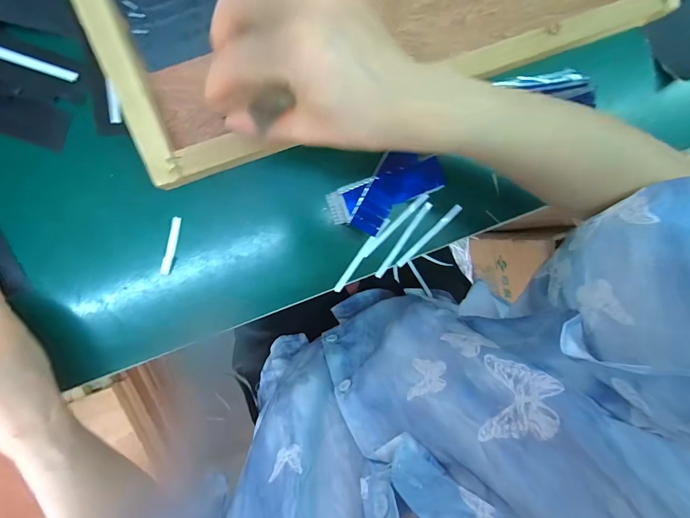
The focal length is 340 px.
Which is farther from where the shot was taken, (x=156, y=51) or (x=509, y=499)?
(x=156, y=51)

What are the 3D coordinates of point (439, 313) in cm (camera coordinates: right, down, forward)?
(8.1, 4.7, 28.8)

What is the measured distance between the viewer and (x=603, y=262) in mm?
191

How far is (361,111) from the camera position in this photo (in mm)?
171

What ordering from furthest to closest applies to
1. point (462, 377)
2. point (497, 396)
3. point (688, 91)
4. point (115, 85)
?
point (688, 91) > point (115, 85) > point (462, 377) > point (497, 396)

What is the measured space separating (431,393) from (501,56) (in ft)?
0.927

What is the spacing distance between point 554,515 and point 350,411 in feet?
0.516

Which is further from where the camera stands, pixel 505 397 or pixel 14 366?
pixel 14 366

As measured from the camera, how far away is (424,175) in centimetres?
28.6

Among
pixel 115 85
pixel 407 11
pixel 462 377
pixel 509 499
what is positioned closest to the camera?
pixel 509 499

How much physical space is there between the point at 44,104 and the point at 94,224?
9.2cm

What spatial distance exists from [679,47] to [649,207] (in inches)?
10.46

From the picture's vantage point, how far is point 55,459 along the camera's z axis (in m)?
0.238

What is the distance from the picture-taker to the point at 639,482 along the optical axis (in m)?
0.140

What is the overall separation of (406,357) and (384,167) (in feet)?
0.502

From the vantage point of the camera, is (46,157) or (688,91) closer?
(46,157)

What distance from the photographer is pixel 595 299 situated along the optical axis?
0.621ft

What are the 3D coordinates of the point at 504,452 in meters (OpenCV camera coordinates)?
(0.087, 0.106, 0.182)

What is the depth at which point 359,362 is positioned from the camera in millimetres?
325

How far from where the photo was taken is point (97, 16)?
243 mm

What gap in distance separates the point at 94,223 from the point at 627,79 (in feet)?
1.668

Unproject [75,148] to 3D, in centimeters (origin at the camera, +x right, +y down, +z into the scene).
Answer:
(-20.5, -8.4, 26.6)

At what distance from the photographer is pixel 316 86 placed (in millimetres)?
165
